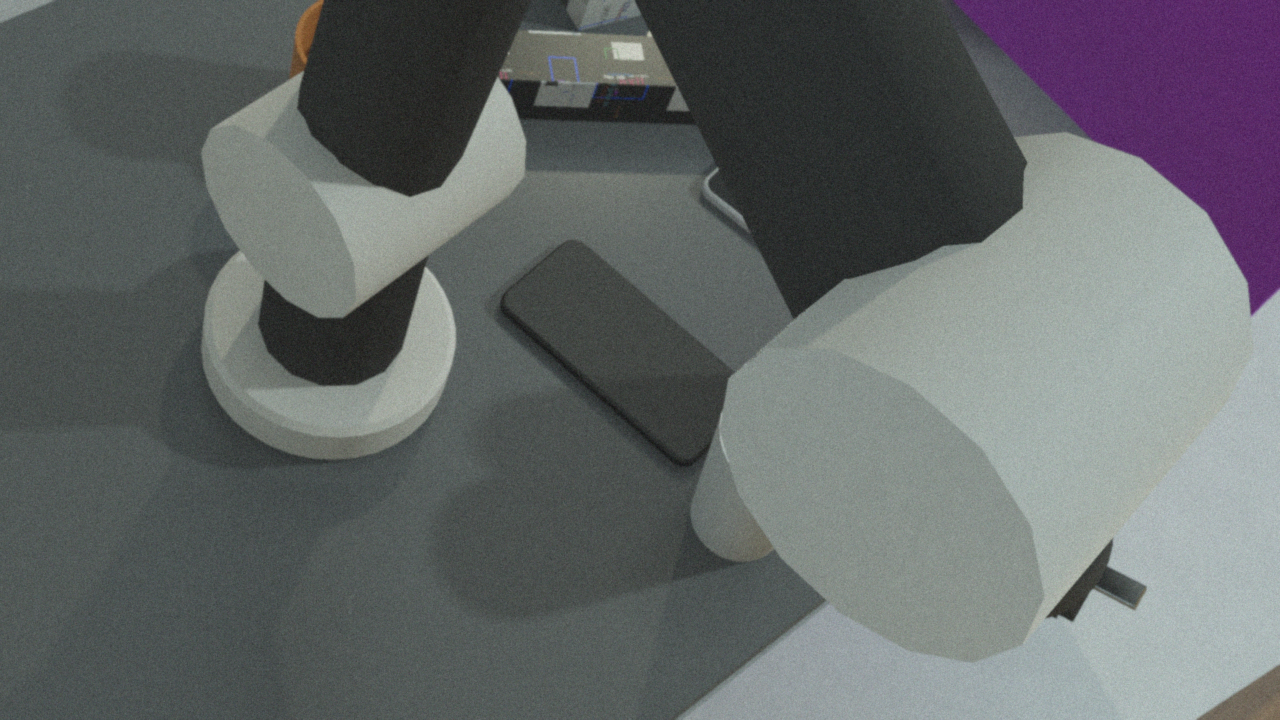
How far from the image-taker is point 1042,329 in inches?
18.79

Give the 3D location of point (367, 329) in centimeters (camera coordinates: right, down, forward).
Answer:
(-14.5, -1.6, 95.4)

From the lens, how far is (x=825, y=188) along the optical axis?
509 millimetres

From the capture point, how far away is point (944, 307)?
47.8 centimetres

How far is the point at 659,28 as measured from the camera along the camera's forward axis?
550 millimetres

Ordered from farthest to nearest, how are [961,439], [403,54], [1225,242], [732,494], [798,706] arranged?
1. [798,706]
2. [1225,242]
3. [732,494]
4. [403,54]
5. [961,439]

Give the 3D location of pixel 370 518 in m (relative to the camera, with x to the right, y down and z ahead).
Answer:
(-0.151, 0.089, 1.005)

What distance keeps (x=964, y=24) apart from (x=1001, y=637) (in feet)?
2.965

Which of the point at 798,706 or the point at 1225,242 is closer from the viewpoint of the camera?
the point at 1225,242

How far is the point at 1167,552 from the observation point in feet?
6.807

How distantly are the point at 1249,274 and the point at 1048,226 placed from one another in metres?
1.151

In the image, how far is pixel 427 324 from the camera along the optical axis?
1.037 m

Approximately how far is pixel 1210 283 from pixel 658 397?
0.595 meters

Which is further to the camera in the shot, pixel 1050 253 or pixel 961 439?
pixel 1050 253

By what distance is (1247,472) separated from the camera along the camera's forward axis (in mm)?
2164

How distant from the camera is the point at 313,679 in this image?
950mm

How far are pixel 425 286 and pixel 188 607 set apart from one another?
0.229 m
